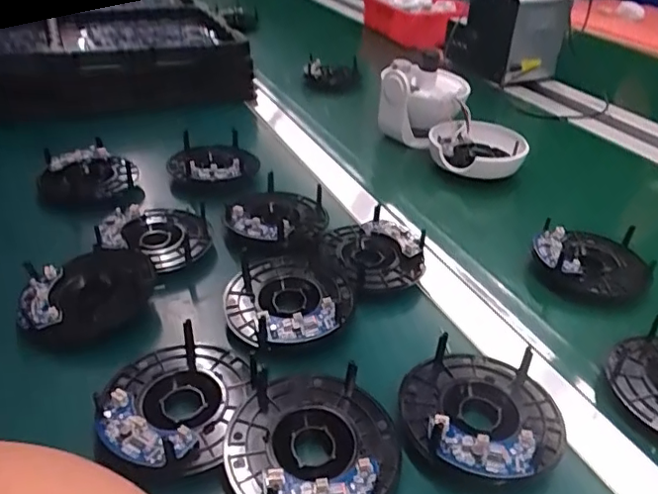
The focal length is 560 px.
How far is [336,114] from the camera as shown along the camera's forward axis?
3.538 ft

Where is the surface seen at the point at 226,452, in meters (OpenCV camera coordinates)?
(-0.059, 0.119, 0.323)

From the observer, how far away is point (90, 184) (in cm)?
58.8

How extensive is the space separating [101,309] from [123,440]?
139 millimetres

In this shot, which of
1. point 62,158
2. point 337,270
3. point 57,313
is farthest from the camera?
point 62,158

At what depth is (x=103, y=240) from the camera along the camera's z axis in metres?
0.486

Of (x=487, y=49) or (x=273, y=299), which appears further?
(x=487, y=49)

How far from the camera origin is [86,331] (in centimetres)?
41.5

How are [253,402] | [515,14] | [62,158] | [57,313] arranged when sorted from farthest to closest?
[515,14], [62,158], [57,313], [253,402]

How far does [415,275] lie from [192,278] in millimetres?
194

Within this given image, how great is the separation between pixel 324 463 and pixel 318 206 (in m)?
0.301

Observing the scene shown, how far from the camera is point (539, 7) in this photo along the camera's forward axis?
0.988 meters

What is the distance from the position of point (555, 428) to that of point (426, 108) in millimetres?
494

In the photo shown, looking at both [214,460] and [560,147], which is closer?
[214,460]

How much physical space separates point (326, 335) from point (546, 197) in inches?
33.44

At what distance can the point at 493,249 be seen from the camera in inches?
22.59

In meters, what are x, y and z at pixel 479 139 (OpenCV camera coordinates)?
(0.200, -0.144, 0.745)

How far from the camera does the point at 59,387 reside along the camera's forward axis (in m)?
0.423

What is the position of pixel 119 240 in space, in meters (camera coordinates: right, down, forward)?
(-0.179, -0.006, 0.477)

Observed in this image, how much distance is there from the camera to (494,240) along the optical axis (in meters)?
0.591

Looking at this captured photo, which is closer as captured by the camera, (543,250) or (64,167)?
(543,250)

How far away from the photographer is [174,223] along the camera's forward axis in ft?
1.726

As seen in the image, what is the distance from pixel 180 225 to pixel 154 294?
0.075 m
